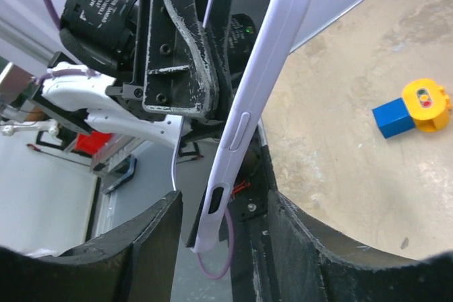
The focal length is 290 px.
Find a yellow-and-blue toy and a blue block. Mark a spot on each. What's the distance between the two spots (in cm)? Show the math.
Yellow-and-blue toy: pixel (417, 110), depth: about 35.2 cm
Blue block: pixel (394, 121), depth: about 36.8 cm
Offset in the image plane: about 2.2 cm
Depth offset = 36.8 - 35.2 = 1.6 cm
Total distance = sqrt(offset in the image plane^2 + depth offset^2) = sqrt(2.2^2 + 1.6^2) = 2.7 cm
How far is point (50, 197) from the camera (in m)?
2.585
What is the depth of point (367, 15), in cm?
51.8
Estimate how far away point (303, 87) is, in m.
0.548
